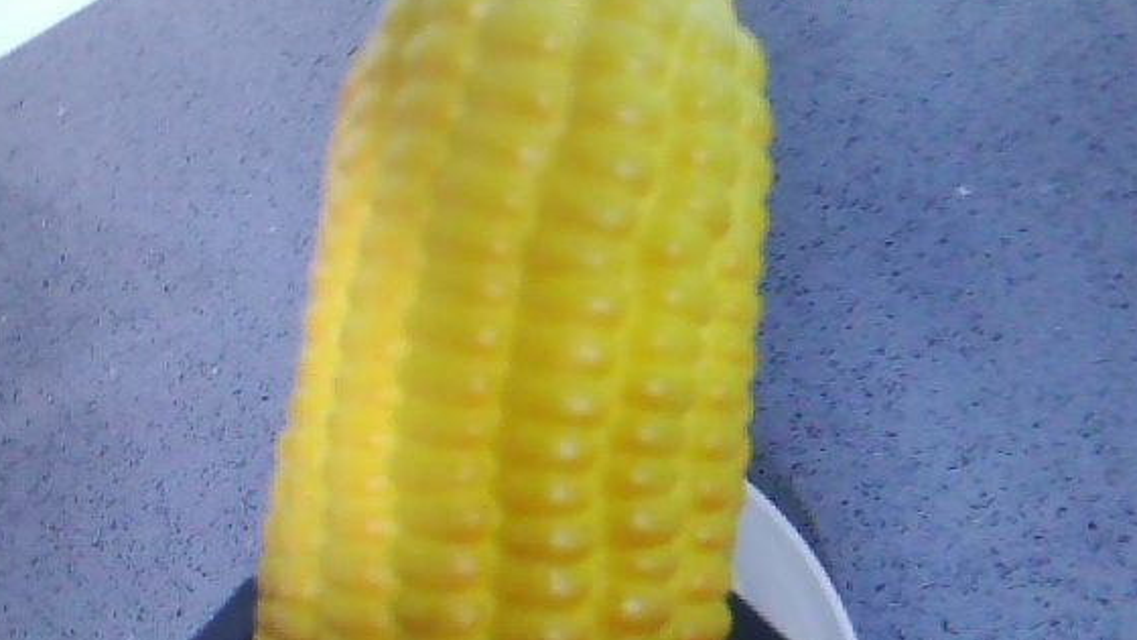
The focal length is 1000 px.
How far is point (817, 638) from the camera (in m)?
0.300
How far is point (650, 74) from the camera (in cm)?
8.1
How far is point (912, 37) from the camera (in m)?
0.345
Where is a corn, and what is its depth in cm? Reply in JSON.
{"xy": [492, 620], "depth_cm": 7.9}
